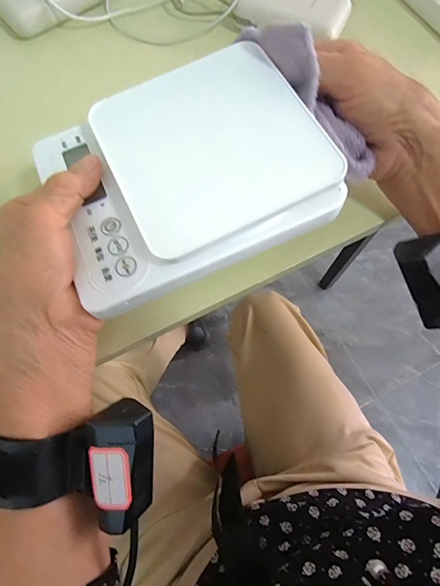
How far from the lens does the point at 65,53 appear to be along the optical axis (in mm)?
380

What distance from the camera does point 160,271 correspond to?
20.8 cm

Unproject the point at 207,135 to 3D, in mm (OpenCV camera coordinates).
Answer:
(-8, -100, 228)

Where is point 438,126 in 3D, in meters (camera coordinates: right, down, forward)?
(0.137, -0.104, 0.225)

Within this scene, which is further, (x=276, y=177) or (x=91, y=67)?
(x=91, y=67)

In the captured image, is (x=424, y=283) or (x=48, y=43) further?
(x=48, y=43)

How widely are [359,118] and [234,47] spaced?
96mm

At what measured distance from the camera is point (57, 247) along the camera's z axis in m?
0.201

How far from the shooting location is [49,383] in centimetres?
20.3

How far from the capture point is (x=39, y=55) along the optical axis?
377mm

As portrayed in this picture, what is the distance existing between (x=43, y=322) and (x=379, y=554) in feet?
0.884

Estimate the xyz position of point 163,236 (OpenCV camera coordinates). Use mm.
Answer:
(-31, -31, 200)

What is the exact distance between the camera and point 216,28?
1.207 feet

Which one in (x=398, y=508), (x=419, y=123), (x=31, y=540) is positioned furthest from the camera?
(x=398, y=508)

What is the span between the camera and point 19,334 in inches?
7.49

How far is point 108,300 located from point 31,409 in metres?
0.072

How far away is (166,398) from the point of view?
952 millimetres

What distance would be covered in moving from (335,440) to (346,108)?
367 millimetres

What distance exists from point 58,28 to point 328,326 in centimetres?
88.4

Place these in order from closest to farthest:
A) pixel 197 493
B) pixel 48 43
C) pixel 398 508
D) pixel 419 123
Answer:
pixel 419 123 < pixel 398 508 < pixel 48 43 < pixel 197 493

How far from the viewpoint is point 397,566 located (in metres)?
0.234

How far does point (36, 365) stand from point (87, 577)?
12.9 centimetres
